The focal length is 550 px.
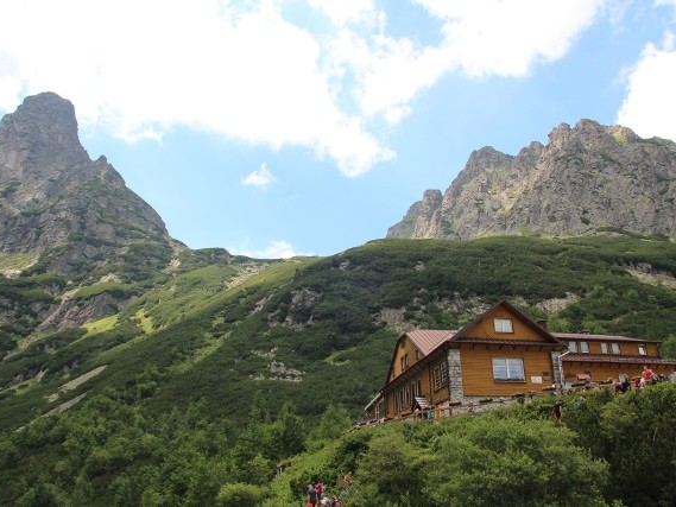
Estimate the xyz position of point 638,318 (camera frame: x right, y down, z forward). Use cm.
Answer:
(4320, 944, 7908)

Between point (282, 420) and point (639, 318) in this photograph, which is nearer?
point (282, 420)

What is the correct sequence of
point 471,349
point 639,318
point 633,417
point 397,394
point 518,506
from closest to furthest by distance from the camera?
point 518,506
point 633,417
point 471,349
point 397,394
point 639,318

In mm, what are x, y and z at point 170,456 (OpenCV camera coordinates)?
(-16210, 19685, 52866)

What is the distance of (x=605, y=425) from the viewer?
18.8m

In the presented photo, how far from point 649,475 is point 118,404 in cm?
7172

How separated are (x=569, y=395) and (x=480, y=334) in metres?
10.9

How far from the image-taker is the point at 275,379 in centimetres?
7917

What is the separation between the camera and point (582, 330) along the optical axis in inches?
2975

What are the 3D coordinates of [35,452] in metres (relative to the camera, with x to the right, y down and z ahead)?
(-37.19, 24.54, 66.95)

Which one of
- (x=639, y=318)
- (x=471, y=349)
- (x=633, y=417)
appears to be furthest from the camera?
(x=639, y=318)

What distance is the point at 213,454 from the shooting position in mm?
54894

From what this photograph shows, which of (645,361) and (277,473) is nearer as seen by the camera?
(277,473)

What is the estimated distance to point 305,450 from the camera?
44.2 m

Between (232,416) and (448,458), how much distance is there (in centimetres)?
5387

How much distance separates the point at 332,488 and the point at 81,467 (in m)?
46.5

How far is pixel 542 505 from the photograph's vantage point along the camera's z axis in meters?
14.6

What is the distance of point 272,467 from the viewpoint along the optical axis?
40.7 metres

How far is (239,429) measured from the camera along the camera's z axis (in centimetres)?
6141

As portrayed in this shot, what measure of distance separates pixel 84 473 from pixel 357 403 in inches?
1217

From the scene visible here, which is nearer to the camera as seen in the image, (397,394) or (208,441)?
(397,394)

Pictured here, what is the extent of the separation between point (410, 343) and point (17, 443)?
189 feet

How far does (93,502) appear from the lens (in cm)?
5299
